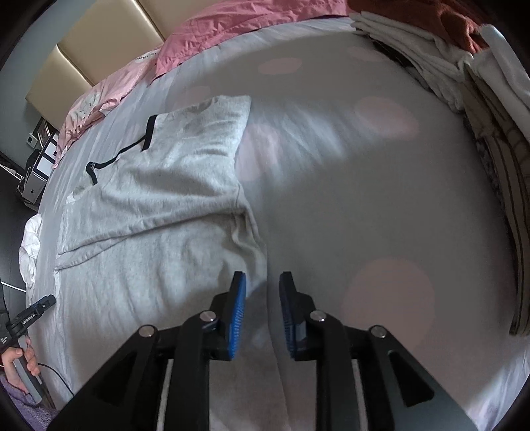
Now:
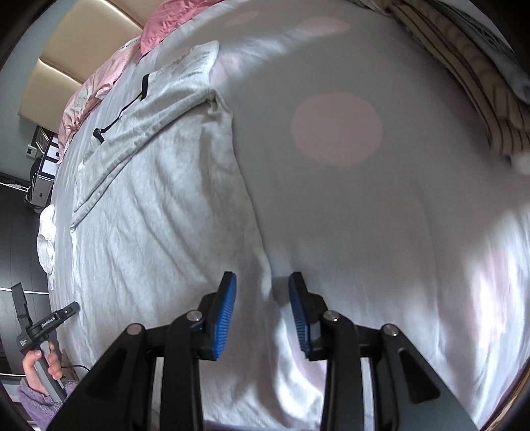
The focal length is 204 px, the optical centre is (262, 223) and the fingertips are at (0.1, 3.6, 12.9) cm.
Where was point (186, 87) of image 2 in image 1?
[203, 177]
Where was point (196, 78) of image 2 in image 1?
[219, 165]
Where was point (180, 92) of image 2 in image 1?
[194, 183]
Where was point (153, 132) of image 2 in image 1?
[154, 225]
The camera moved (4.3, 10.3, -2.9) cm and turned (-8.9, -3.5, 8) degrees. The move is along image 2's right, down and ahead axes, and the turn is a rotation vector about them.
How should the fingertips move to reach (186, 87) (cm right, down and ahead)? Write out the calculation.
Same point in image 1: (203, 177)
Lens distortion: too large to triangulate
Depth by eye: about 18.7 cm
Right of the camera: about -8.9 cm
Down from the camera: about -16.0 cm
Offset = (right, down, depth) - fingertips = (-8.9, -16.0, 18.7) - (0.1, 3.6, 12.9) = (-9.0, -19.6, 5.8) cm
Between the fingers? no
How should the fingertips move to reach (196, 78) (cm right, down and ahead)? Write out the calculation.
Same point in image 1: (219, 165)
Lens distortion: too large to triangulate
Depth by eye: about 18.8 cm
Right of the camera: about -7.8 cm
Down from the camera: about -17.2 cm
Offset = (right, down, depth) - fingertips = (-7.8, -17.2, 18.8) - (0.1, 3.6, 12.9) = (-7.9, -20.8, 5.9) cm
Between the fingers? no
